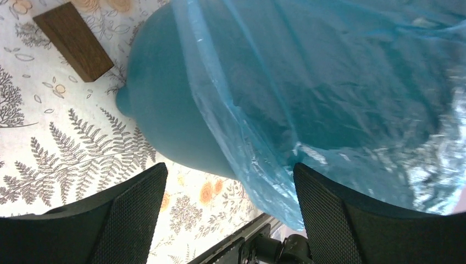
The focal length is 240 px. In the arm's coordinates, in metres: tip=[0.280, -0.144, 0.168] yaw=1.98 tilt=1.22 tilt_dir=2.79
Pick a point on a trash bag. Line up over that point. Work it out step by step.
Trash bag: pixel (327, 82)
Where the gripper would land: (84, 143)
Offset right in the image ≈ -0.003 m
Offset up in the image ≈ 0.048 m
Image right, in the arm's axes = (cos(yaw), sin(yaw)) = (cos(1.98), sin(1.98)) = (-0.398, 0.917)
Image up, in the arm's axes = (-sin(yaw), cos(yaw)) = (-0.917, -0.398)
Move = offset right · image right + offset up · image up = -0.003 · (-0.398, 0.917) + 0.048 · (-0.917, -0.398) = (-0.043, -0.022) m
New position = tip + move = (0.280, -0.144) + (-0.043, -0.022) = (0.237, -0.166) m
Length of the move = √((-0.043)² + (-0.022)²) = 0.048 m
Lined up to begin with (within 0.02 m)? 0.048 ≥ 0.02, so no
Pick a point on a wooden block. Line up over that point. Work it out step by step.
Wooden block: pixel (60, 22)
Where the gripper would land: (84, 143)
Offset right in the image ≈ -0.020 m
Offset up in the image ≈ 0.102 m
Image right, in the arm's axes = (cos(yaw), sin(yaw)) = (cos(1.98), sin(1.98)) = (-0.398, 0.917)
Image up, in the arm's axes = (-sin(yaw), cos(yaw)) = (-0.917, -0.398)
Move = offset right · image right + offset up · image up = -0.020 · (-0.398, 0.917) + 0.102 · (-0.917, -0.398) = (-0.086, -0.059) m
New position = tip + move = (0.280, -0.144) + (-0.086, -0.059) = (0.194, -0.203) m
Length of the move = √((-0.086)² + (-0.059)²) = 0.104 m
Lined up to begin with (within 0.02 m)? 0.104 ≥ 0.02, so no
